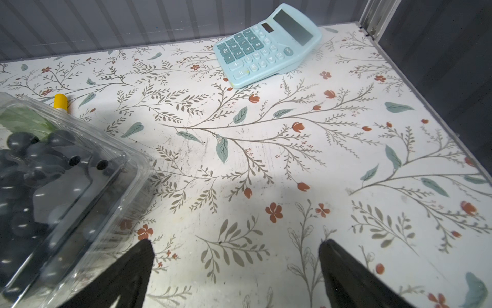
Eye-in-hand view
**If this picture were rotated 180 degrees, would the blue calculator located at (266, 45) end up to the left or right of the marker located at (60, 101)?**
Left.

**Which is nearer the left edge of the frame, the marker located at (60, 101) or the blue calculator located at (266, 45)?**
The marker.

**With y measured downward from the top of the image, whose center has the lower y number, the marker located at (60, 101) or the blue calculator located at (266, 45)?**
The blue calculator.

